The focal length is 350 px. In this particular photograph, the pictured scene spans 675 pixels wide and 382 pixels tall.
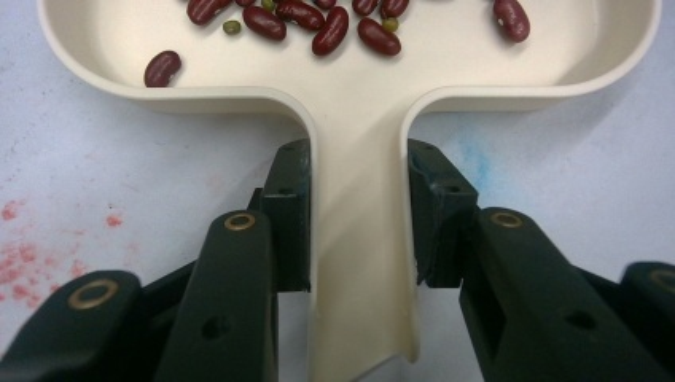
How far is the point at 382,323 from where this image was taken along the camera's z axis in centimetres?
9.2

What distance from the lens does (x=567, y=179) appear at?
0.11 m

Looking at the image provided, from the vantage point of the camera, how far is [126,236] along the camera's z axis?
0.11 metres

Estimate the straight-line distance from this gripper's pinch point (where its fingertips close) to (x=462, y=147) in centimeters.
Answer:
3.7

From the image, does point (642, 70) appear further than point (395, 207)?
Yes

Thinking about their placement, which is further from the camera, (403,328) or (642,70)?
(642,70)

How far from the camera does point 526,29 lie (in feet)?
0.33

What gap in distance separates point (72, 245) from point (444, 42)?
0.13 metres

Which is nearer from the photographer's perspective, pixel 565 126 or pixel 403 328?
pixel 403 328

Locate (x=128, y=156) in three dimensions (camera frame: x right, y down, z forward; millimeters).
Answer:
(-67, -11, 110)

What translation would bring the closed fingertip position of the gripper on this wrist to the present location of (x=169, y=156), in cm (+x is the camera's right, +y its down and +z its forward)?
(-5.8, -0.6, 0.2)

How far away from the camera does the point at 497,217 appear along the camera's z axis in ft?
0.20

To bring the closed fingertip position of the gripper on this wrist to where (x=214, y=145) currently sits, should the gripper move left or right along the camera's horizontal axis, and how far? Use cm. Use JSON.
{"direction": "left", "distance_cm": 4.4}

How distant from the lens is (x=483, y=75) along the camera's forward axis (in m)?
0.10

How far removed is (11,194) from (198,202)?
59mm

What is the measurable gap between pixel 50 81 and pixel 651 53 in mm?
201

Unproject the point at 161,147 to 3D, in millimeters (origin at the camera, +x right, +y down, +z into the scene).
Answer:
(-56, -14, 110)

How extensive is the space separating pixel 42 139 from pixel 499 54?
0.482 feet

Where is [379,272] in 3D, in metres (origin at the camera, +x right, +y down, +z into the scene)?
(0.011, 0.022, 0.094)

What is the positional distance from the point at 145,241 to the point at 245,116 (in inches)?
1.95

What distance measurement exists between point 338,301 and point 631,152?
0.11 meters

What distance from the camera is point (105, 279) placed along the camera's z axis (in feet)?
0.14

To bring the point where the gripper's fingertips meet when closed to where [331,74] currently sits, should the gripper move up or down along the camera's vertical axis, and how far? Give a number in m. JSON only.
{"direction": "up", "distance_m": 0.031}

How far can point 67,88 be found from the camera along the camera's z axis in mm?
112

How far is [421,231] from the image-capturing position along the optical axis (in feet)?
0.24
